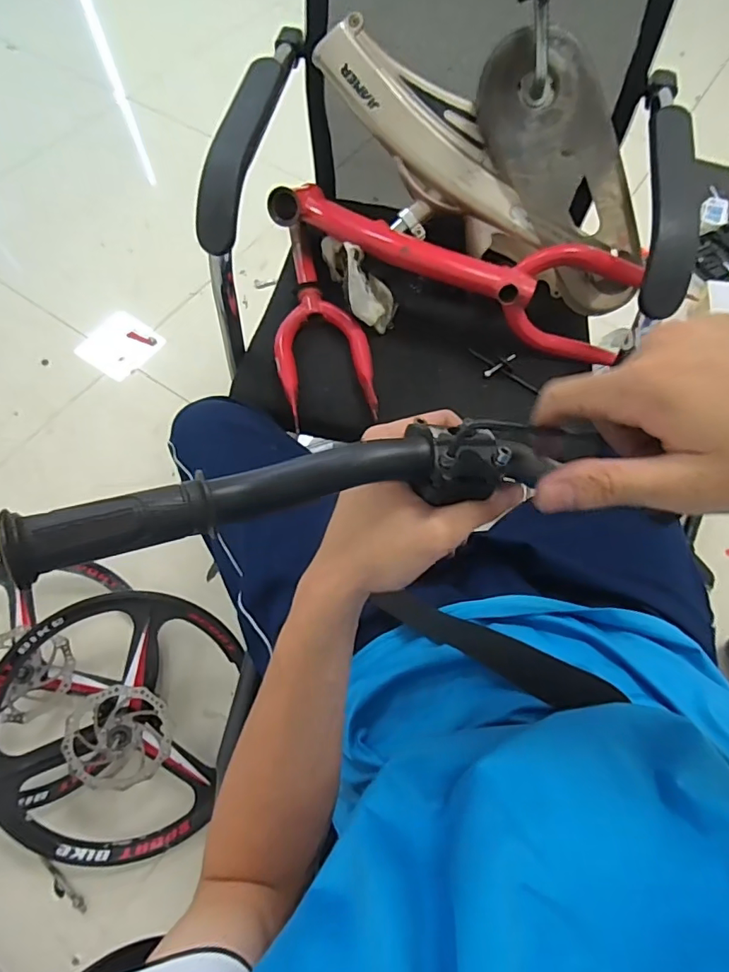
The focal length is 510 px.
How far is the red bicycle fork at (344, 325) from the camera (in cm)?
70.5
